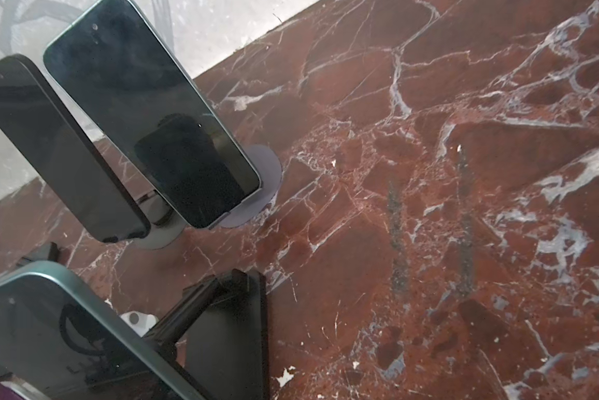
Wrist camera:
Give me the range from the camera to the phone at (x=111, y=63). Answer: About 0.228 m.
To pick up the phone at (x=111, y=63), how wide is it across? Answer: About 0.070 m.
